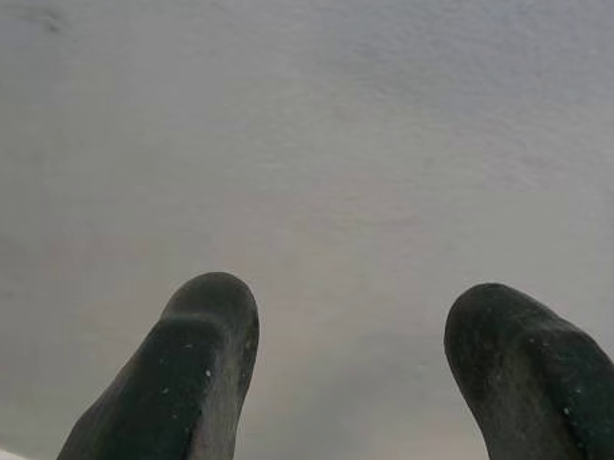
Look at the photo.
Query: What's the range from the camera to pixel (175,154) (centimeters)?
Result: It's 37.3 cm away.
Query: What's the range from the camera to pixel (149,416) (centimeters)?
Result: It's 5.9 cm away.
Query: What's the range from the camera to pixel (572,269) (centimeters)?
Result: It's 36.0 cm away.
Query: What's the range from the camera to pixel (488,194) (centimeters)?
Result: It's 34.2 cm away.
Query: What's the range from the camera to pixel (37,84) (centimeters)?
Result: It's 36.4 cm away.
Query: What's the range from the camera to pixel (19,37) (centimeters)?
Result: It's 34.8 cm away.
